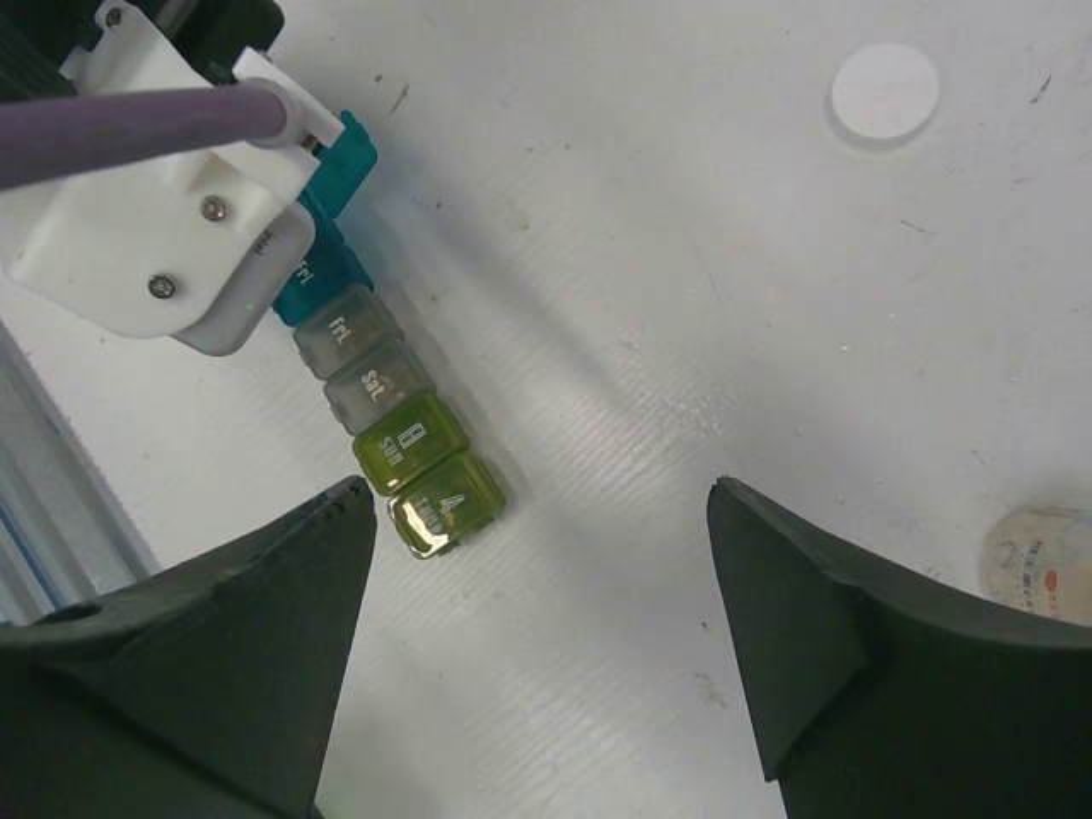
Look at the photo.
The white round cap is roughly 3.9 cm across.
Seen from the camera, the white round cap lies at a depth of 26.0 cm.
